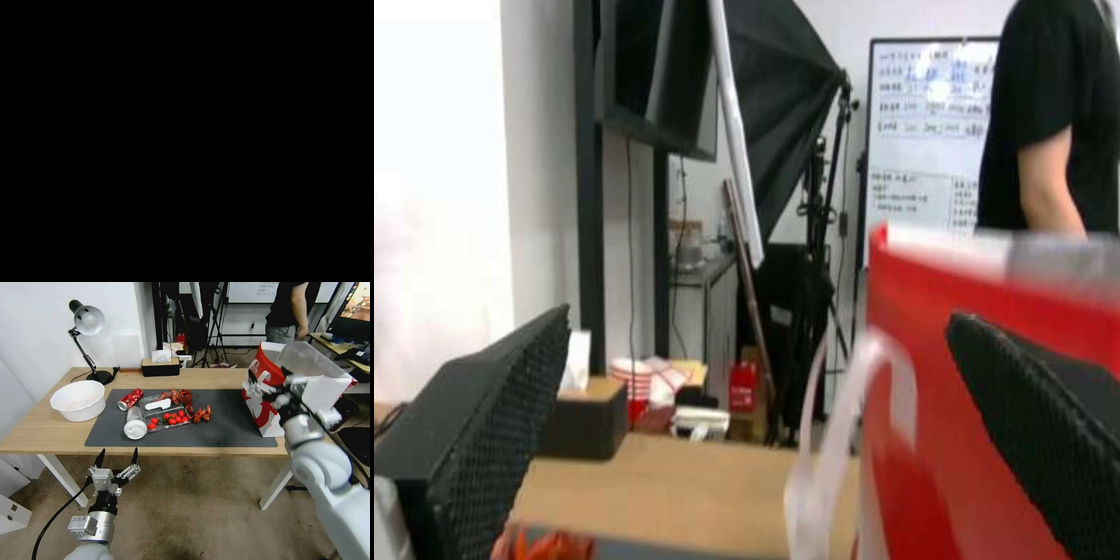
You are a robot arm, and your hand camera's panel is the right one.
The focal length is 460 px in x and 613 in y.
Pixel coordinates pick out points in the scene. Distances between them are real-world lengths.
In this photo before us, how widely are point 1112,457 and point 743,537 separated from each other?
0.510 metres

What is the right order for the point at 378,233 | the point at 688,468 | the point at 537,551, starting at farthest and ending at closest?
the point at 378,233, the point at 688,468, the point at 537,551

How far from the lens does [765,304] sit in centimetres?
270.2

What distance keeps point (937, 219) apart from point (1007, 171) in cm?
141.0

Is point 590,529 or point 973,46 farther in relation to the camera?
point 973,46

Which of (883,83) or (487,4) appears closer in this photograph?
(487,4)

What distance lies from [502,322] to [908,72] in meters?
2.238

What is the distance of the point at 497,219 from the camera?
78.4 cm

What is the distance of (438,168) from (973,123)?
7.733ft

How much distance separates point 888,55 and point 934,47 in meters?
0.222

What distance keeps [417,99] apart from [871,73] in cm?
215.5

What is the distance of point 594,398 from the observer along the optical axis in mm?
681

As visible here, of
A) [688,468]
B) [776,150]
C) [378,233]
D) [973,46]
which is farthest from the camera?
[973,46]

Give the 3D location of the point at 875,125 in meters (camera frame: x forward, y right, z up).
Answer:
(2.462, 0.670, 0.603)

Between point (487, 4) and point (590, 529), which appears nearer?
point (590, 529)

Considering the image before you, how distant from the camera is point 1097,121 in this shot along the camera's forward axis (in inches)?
41.81

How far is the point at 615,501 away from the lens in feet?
1.910

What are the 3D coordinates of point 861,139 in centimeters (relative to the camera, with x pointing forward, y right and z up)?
(258.5, 62.7, 57.6)

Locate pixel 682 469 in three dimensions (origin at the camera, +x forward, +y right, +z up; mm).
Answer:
(662, -94, -210)

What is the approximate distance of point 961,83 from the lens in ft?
7.821

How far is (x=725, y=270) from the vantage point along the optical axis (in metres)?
2.272

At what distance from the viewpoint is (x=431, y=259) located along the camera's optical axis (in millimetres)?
809

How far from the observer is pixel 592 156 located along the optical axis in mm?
894
